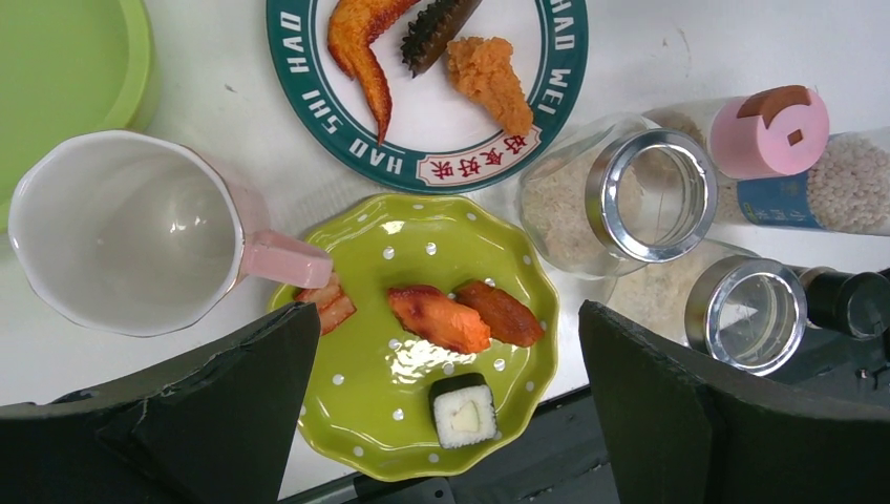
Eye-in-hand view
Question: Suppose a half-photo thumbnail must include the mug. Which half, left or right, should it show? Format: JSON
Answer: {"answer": "left"}

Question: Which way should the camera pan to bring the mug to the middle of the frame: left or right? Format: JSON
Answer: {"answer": "left"}

